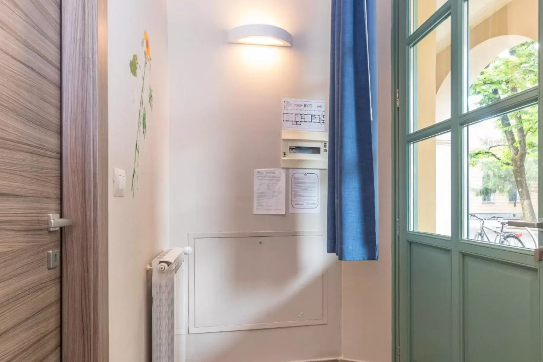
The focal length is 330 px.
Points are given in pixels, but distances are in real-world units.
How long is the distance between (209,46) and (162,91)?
47 cm

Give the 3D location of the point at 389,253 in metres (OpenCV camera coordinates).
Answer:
(0.73, 0.45, 1.96)

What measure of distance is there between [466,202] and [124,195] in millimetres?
1419

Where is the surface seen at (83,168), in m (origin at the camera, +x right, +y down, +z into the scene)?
(-0.51, -0.03, 0.95)

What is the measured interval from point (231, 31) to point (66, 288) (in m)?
1.73

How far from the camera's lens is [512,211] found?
117 cm

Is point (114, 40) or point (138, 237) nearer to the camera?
point (114, 40)

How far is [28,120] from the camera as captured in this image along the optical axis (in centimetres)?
83

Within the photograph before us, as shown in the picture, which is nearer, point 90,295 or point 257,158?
point 90,295

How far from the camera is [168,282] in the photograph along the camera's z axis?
4.78 feet

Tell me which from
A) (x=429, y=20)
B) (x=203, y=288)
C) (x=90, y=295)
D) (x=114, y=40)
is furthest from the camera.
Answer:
(x=203, y=288)

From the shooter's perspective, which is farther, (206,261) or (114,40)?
(206,261)

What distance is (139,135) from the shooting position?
1.43m

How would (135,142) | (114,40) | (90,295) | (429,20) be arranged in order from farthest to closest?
(429,20) > (135,142) > (114,40) > (90,295)

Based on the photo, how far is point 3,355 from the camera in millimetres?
714

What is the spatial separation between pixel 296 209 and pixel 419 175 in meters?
0.78

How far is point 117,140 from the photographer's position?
1.15 metres

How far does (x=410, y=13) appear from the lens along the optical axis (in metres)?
1.92

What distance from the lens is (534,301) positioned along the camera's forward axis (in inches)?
40.3

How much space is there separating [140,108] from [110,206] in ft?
1.78

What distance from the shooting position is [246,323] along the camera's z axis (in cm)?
205

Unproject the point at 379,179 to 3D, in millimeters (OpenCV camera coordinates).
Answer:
(683, -6, 2034)

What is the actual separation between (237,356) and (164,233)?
0.90m
